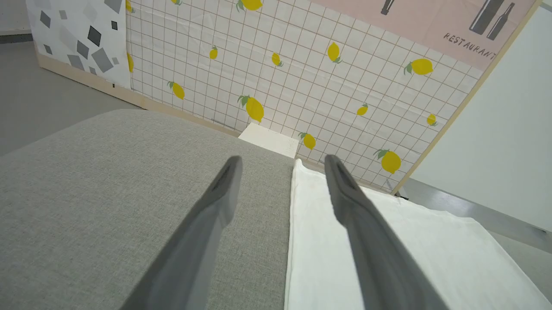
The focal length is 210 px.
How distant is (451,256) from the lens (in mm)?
278

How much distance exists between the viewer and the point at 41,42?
0.970 metres

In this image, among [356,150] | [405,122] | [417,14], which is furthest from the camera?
[356,150]

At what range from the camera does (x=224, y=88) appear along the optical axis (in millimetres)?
873

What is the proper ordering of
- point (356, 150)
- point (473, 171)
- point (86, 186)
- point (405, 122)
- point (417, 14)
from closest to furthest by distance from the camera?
point (86, 186) < point (417, 14) < point (405, 122) < point (356, 150) < point (473, 171)

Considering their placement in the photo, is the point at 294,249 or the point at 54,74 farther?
the point at 54,74

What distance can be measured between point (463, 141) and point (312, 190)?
102.4 cm

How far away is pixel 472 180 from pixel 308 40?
1.054 meters

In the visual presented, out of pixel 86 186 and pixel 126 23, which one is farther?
pixel 126 23

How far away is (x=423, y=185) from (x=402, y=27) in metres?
0.815

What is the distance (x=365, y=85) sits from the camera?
0.750 meters

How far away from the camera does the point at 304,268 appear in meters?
0.204

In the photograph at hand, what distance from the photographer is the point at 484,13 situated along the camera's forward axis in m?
0.585

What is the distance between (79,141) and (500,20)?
104.6 cm

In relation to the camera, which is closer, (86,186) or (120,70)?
(86,186)

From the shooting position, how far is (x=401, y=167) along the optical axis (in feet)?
2.833

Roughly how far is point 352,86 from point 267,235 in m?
0.686

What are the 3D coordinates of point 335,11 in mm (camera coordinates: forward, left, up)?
(666, -193, 432)

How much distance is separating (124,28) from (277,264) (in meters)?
1.060

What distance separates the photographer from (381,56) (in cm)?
69.9

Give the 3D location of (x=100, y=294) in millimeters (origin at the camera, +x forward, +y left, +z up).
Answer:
(146, 126, -108)

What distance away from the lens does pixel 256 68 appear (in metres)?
0.806

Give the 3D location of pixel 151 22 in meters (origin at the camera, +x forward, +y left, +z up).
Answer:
(0.804, 0.476, 0.484)
